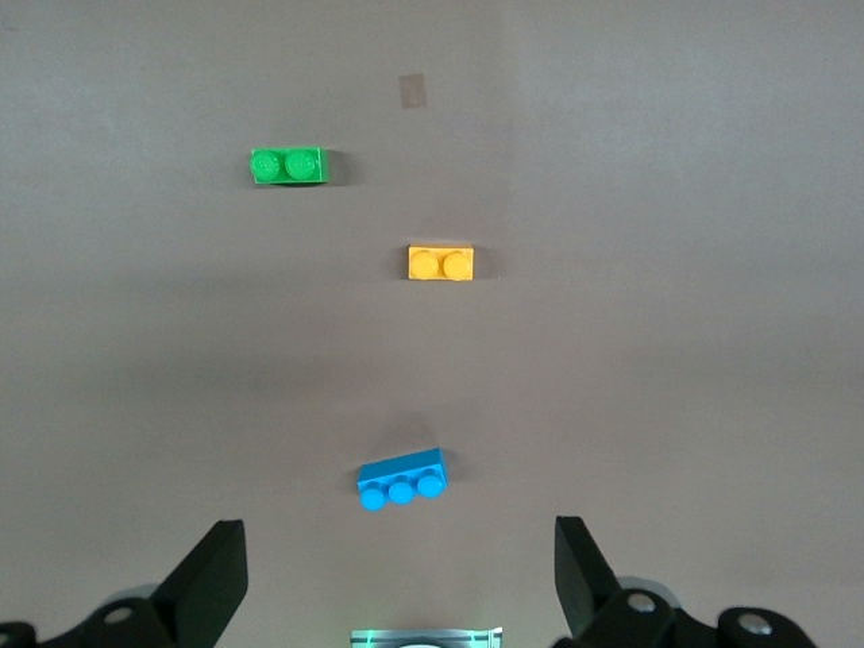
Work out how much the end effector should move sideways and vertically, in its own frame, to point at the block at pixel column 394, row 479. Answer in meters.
0.035 meters to the left; 0.136 meters down

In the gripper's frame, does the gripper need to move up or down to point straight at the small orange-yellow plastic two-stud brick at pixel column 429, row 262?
up

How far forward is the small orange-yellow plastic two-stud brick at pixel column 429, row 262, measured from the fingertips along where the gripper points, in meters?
approx. 0.339 meters

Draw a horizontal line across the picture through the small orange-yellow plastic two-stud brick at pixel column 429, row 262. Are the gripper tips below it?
yes

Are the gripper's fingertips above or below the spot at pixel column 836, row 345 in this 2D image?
below

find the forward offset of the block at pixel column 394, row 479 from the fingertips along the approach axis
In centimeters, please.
approx. 39.4 centimeters

